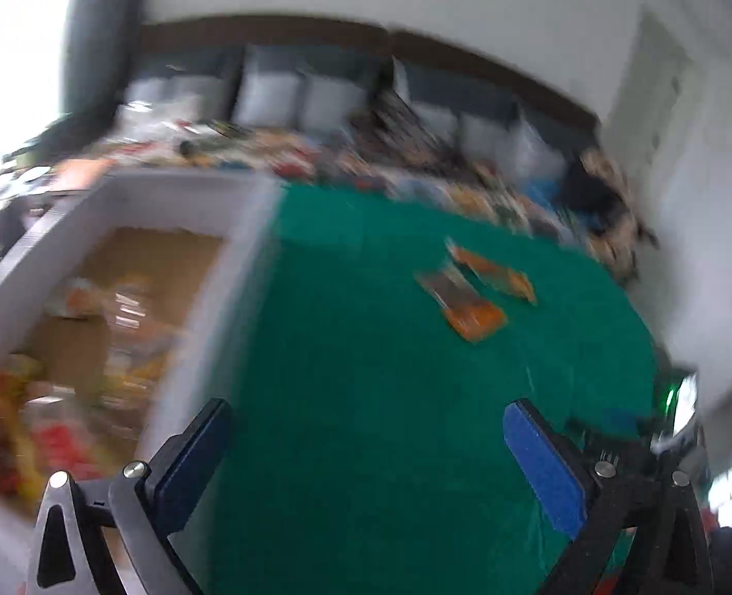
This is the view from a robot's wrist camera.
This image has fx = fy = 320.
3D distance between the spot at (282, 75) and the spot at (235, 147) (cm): 43.3
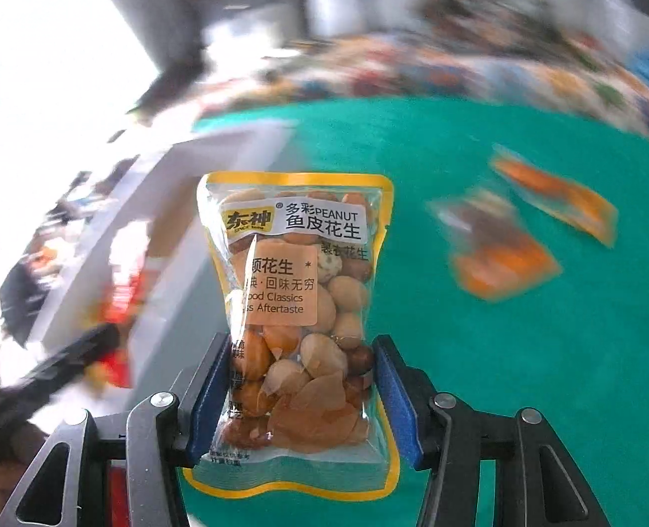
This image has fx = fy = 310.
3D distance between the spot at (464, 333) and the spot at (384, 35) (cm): 117.4
